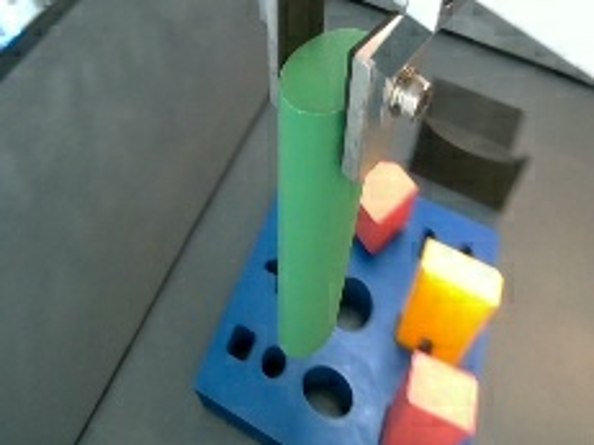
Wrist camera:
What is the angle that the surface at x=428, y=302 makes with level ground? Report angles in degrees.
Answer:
89
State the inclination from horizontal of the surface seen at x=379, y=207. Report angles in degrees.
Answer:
2
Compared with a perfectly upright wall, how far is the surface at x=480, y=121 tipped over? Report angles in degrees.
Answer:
38
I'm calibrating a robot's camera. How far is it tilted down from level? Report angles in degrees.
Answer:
57
